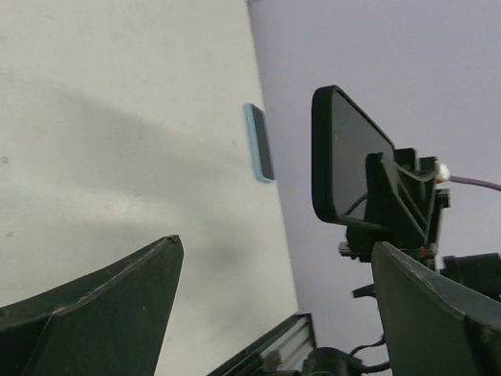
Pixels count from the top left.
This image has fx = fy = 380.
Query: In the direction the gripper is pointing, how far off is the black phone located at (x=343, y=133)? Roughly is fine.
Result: about 8 cm
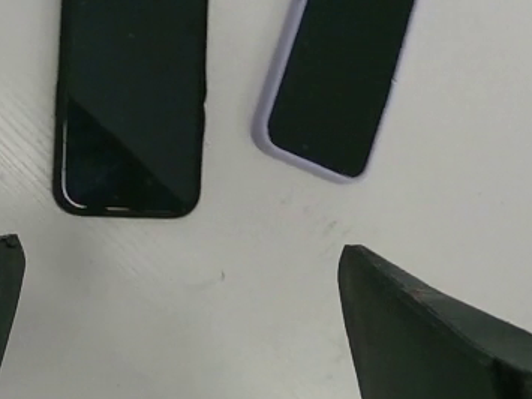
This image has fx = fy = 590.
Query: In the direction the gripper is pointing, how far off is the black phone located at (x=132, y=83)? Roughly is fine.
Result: about 14 cm
